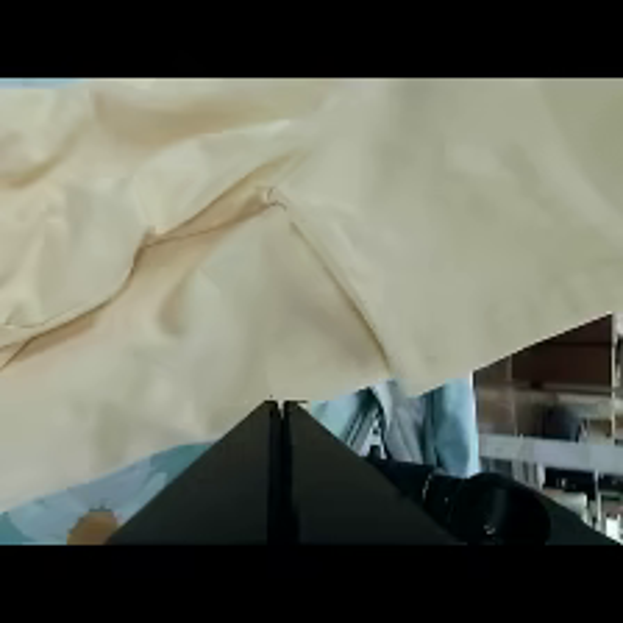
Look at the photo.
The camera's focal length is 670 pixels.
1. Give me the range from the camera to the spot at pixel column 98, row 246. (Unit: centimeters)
The spot at pixel column 98, row 246 sits about 32.6 cm away.
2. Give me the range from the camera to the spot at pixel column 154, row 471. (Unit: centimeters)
The spot at pixel column 154, row 471 sits about 37.9 cm away.
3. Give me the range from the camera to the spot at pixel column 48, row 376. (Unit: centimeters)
The spot at pixel column 48, row 376 sits about 31.1 cm away.
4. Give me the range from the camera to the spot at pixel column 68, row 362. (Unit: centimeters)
The spot at pixel column 68, row 362 sits about 32.1 cm away.
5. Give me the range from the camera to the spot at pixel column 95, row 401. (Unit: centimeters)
The spot at pixel column 95, row 401 sits about 33.4 cm away.
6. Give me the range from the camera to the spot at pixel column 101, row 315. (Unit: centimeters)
The spot at pixel column 101, row 315 sits about 34.0 cm away.
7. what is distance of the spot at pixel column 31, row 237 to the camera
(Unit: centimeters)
I'd estimate 30.1 cm.
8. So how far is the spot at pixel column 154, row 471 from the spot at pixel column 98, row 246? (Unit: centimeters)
13.4 cm or so.
